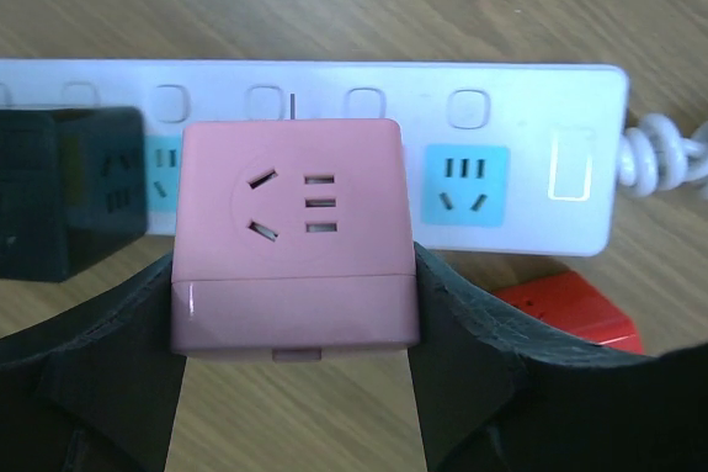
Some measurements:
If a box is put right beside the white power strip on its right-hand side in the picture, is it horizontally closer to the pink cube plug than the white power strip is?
No.

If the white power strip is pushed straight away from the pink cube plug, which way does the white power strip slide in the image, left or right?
Right.

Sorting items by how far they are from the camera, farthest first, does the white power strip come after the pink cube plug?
No.

